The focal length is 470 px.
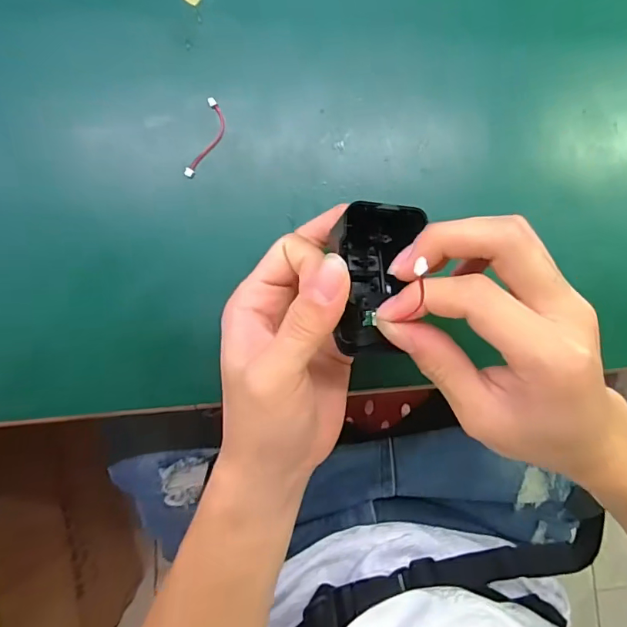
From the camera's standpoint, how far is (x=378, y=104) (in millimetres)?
295

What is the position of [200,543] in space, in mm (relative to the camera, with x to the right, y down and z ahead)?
(-52, 110, 258)

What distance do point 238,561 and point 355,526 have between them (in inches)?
6.12

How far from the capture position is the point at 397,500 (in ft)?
1.317

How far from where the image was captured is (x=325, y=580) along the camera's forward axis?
38.0 cm

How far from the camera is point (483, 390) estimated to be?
0.644ft

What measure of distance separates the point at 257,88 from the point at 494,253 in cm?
20.5

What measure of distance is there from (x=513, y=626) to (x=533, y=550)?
0.094 meters

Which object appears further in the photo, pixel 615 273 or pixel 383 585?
pixel 383 585

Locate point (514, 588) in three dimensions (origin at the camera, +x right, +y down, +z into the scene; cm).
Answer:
(16.6, 21.8, 38.5)

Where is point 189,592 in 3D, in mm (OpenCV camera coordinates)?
(-59, 140, 273)

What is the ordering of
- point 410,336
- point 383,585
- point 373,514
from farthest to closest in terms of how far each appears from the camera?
point 373,514, point 383,585, point 410,336

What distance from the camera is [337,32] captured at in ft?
0.964

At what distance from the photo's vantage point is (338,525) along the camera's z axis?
1.297 feet

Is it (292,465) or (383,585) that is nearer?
(292,465)

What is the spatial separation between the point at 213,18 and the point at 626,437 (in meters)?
0.342

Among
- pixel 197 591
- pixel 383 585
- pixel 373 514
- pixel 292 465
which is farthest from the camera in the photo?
pixel 373 514

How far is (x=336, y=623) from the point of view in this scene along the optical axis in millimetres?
340

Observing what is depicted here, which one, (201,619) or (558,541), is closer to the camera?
(201,619)

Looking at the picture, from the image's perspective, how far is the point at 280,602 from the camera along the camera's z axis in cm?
38.1

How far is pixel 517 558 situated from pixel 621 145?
33.9 cm

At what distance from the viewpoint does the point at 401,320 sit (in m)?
0.195

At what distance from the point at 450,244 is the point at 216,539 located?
0.185 metres
